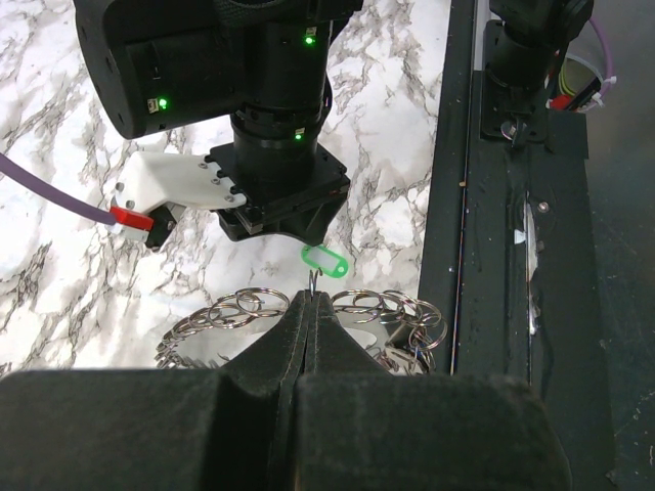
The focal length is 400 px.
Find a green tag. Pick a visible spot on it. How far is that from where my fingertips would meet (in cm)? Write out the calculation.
Where the fingertips would meet: at (313, 301), depth ≈ 14.9 cm
Green tag: at (319, 258), depth ≈ 39.0 cm
Forward = object depth - fingertip depth = 39.0 - 14.9 = 24.1 cm
Right of the fingertips ≈ -0.4 cm
Down from the fingertips ≈ -1.1 cm
Distance = √(forward² + right² + down²) = √(24.1² + (-0.4)² + (-1.1)²) = 24.1 cm
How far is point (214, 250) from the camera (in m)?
0.40
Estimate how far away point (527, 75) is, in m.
0.44
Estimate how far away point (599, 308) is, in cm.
35.5
